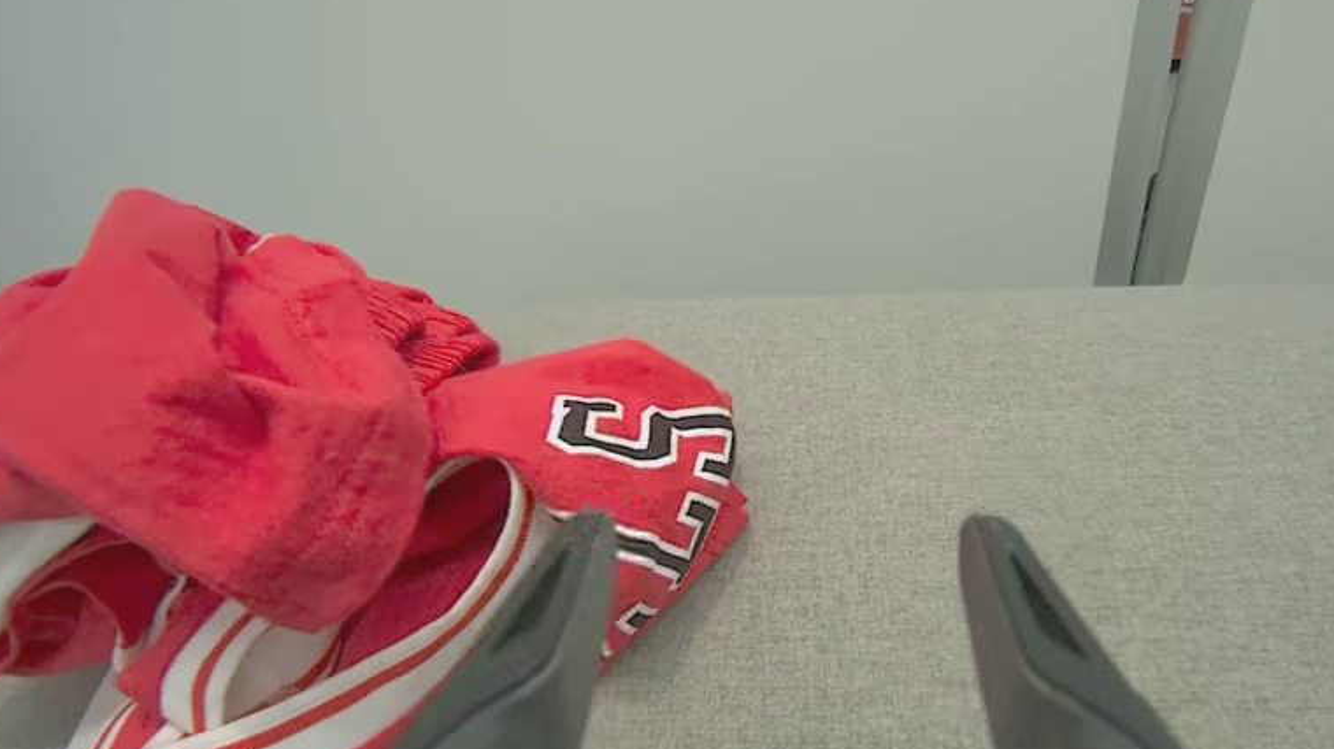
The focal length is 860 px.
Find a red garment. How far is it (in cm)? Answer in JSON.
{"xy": [193, 367], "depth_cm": 15.3}
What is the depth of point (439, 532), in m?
0.210
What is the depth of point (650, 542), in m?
0.208
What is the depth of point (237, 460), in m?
0.156
